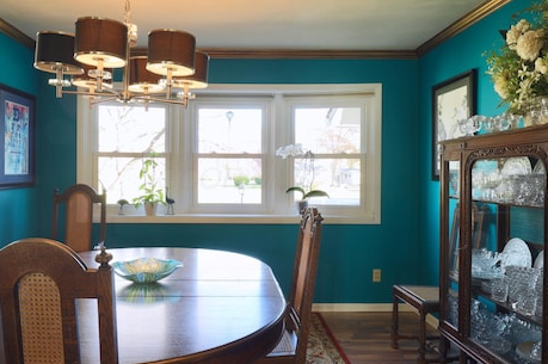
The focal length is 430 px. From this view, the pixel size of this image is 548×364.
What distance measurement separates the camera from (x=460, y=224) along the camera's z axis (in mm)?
2617

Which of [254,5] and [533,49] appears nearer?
[533,49]

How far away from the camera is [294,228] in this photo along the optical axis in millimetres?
3996

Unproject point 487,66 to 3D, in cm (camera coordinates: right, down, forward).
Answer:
(141, -77, 300)

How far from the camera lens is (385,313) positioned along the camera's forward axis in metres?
4.07

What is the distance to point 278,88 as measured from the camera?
4.01m

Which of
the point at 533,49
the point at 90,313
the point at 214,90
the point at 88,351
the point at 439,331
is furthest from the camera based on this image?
the point at 214,90

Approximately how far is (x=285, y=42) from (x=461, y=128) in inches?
65.1

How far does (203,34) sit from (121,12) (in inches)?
28.5

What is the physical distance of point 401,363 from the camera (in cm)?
300

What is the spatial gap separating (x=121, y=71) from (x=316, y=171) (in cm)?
206

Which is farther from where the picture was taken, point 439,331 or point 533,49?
point 439,331

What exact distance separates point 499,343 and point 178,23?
115 inches

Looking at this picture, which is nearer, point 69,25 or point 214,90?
point 69,25

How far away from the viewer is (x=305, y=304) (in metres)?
1.92

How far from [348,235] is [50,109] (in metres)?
2.98

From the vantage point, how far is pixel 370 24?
332cm

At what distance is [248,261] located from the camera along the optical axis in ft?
8.30

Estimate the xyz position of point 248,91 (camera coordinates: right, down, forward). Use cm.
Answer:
(-24, -85, 402)

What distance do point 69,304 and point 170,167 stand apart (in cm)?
308

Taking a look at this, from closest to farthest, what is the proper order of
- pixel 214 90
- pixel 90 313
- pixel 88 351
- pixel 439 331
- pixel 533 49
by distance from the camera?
pixel 88 351 < pixel 90 313 < pixel 533 49 < pixel 439 331 < pixel 214 90

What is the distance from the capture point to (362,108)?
4.21 meters

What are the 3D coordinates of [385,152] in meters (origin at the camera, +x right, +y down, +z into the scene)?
(1.01, -0.28, 4.08)
